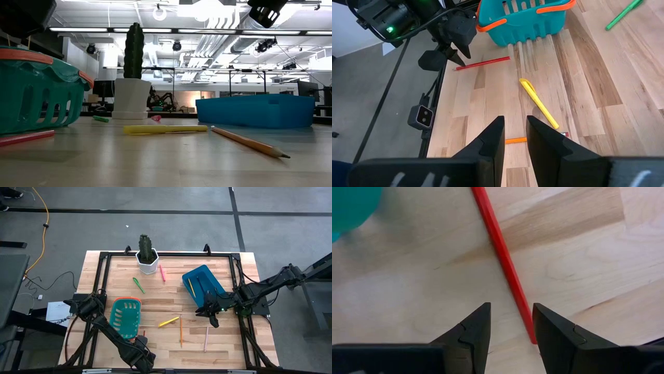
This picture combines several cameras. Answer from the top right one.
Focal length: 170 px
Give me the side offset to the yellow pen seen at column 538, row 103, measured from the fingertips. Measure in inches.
right: 2.5 inches
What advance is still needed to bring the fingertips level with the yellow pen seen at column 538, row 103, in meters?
0.217 meters
